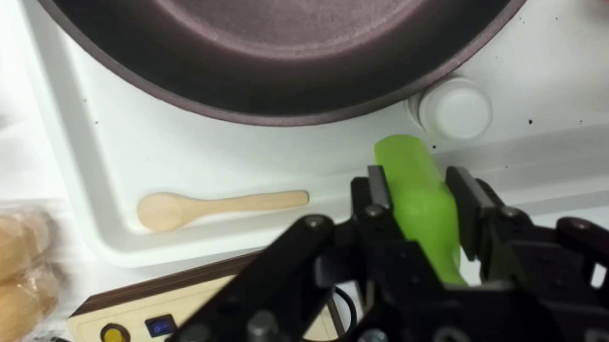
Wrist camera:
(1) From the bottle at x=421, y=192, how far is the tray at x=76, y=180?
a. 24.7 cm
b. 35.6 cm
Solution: a.
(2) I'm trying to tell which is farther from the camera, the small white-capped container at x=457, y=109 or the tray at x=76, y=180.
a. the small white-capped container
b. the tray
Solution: b.
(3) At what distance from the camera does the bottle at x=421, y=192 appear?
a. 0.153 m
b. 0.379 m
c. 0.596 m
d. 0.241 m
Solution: a.
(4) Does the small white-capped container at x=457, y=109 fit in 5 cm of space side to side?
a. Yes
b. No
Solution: a.
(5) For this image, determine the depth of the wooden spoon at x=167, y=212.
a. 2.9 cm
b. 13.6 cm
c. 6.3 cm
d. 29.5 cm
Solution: d.
